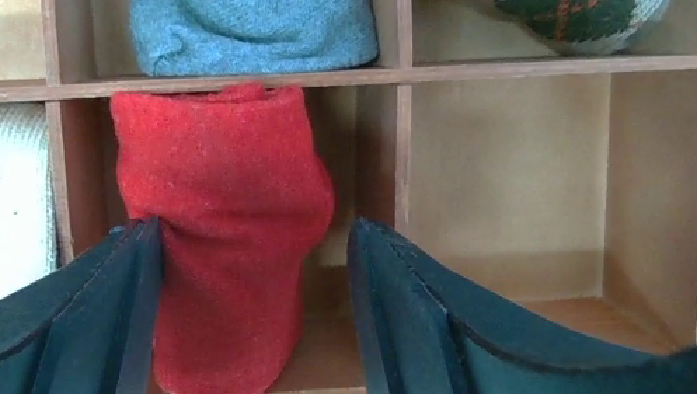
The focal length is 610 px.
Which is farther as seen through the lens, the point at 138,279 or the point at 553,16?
the point at 553,16

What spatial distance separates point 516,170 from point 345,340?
79mm

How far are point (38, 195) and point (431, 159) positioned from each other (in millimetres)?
120

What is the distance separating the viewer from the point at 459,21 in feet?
0.63

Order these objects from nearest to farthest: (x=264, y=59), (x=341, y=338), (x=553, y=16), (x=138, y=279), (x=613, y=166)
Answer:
(x=138, y=279) < (x=264, y=59) < (x=553, y=16) < (x=341, y=338) < (x=613, y=166)

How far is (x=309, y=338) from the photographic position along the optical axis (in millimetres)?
191

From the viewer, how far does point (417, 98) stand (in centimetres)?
19.7

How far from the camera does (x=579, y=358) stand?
0.216 ft

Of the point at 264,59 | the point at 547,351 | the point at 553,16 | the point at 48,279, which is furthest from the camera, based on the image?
the point at 553,16

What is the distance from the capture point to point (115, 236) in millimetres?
120

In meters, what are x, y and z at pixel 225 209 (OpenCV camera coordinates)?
(-0.030, 0.003, 0.143)

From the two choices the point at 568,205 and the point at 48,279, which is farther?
the point at 568,205

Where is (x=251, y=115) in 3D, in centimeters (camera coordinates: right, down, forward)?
(-2.2, -1.9, 13.8)

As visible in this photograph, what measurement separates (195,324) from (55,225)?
0.141ft

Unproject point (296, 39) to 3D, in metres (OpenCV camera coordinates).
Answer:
(-0.013, -0.038, 0.147)

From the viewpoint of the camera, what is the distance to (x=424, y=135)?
201mm

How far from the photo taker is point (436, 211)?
20.8cm

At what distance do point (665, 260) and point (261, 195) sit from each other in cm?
12.4

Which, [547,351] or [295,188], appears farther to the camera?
[295,188]

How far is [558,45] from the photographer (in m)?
0.19

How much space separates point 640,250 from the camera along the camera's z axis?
204 millimetres

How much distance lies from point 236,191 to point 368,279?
0.04m

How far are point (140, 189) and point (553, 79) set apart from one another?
0.14m
